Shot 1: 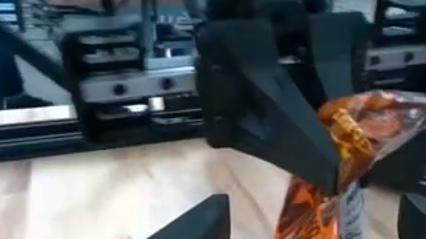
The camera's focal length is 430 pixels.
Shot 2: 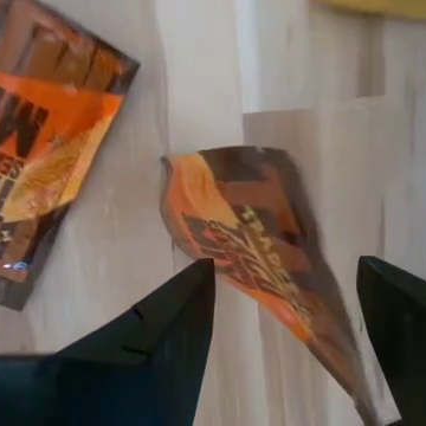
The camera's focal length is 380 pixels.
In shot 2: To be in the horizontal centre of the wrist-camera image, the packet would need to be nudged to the right.
